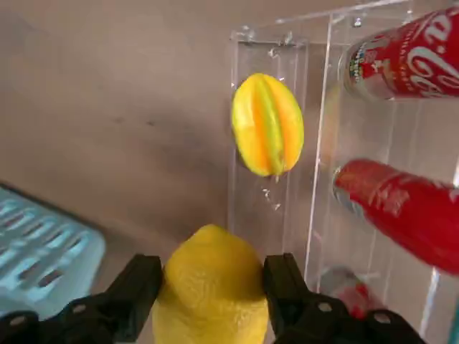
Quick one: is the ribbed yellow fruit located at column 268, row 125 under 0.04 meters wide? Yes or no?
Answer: no
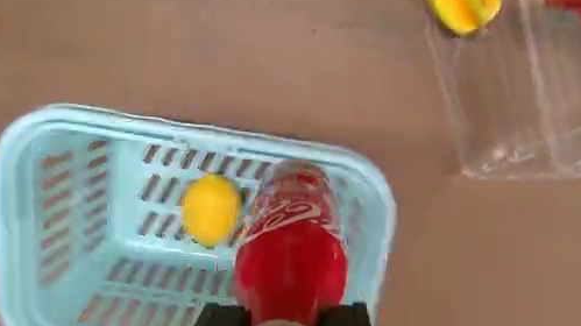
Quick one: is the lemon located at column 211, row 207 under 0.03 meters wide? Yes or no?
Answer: no
